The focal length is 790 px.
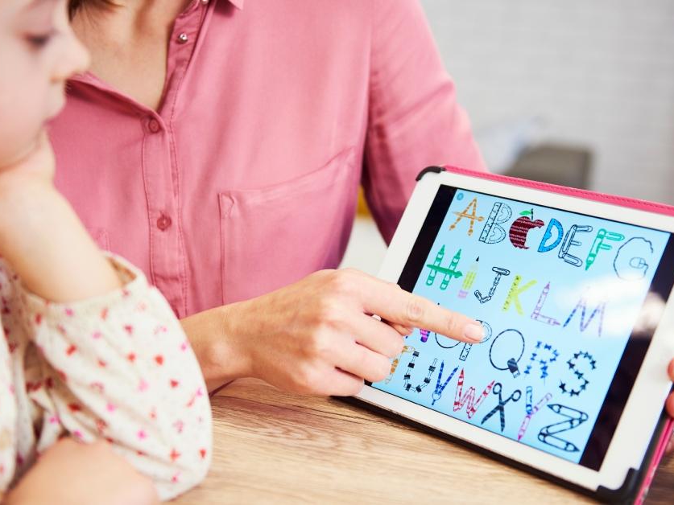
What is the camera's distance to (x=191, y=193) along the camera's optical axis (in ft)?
3.33

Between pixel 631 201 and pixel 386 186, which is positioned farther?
pixel 386 186

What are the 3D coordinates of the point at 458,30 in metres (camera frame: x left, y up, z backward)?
(-0.56, 1.02, -3.60)

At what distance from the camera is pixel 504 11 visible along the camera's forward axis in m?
3.53

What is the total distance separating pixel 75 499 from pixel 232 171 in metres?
0.53

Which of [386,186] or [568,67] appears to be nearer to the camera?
[386,186]

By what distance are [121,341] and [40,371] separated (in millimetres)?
94

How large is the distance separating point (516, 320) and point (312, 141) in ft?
1.45

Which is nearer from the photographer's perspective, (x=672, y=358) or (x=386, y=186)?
(x=672, y=358)

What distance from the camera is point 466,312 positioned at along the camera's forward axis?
0.75 meters

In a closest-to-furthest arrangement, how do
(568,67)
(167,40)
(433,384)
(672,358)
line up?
(672,358) < (433,384) < (167,40) < (568,67)

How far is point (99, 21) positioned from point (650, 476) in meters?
0.81

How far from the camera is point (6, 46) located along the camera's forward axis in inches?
20.1

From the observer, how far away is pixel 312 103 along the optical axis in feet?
3.43

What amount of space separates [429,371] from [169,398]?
26 centimetres

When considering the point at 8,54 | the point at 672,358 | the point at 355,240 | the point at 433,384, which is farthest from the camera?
the point at 355,240

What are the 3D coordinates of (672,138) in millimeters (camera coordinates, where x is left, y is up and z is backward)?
(-1466, 498, -3382)

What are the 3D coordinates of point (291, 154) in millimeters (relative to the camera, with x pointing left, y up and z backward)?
(60, 129, -1045)

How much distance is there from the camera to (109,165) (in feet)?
3.22

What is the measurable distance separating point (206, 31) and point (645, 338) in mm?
632

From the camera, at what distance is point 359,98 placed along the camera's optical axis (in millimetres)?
1068

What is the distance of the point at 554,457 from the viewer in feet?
2.15

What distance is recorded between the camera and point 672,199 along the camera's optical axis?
3405 mm
